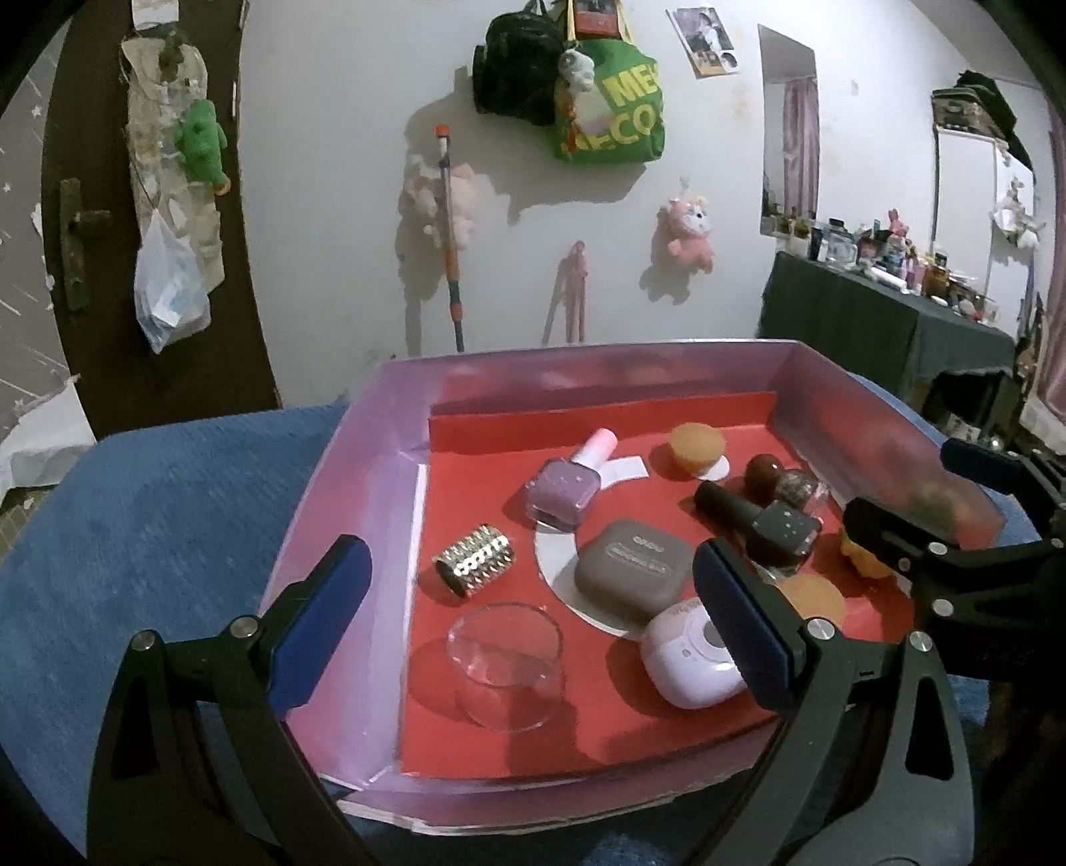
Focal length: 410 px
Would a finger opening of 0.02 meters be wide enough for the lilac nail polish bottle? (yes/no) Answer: No.
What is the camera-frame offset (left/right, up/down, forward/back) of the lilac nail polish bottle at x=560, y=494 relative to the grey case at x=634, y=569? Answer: Left by 0.029 meters / up by 0.027 meters / forward by 0.045 meters.
